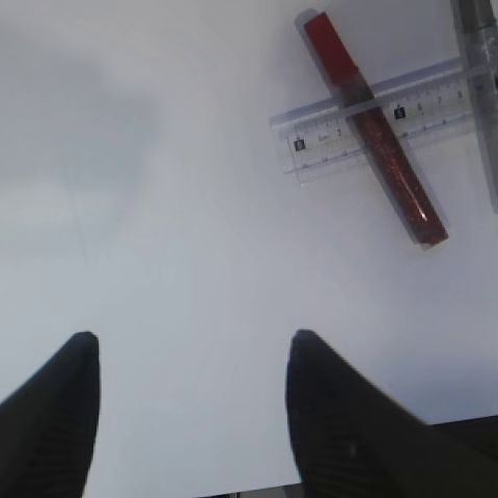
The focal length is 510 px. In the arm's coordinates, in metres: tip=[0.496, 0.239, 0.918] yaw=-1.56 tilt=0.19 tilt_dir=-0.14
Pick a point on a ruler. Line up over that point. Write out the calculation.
Ruler: pixel (426, 103)
Spot straight below the gripper: (182, 238)
Gap right in the image ≈ 0.119 m
Gap up in the image ≈ 0.070 m
Image right, in the arm's axes = (cos(yaw), sin(yaw)) = (cos(-1.56), sin(-1.56)) = (0.011, -1.000)
Image up, in the arm's axes = (-sin(yaw), cos(yaw)) = (1.000, 0.011)
Move = gap right × image right + gap up × image up = 0.119 × (0.011, -1.000) + 0.070 × (1.000, 0.011) = (0.071, -0.118) m
Goal = tip + move = (0.496, 0.239) + (0.071, -0.118) = (0.567, 0.121) m
Distance to move = √(0.071² + (-0.118)²) = 0.138 m
Lined up already (within 0.02 m)? 0.138 ≥ 0.02, so no
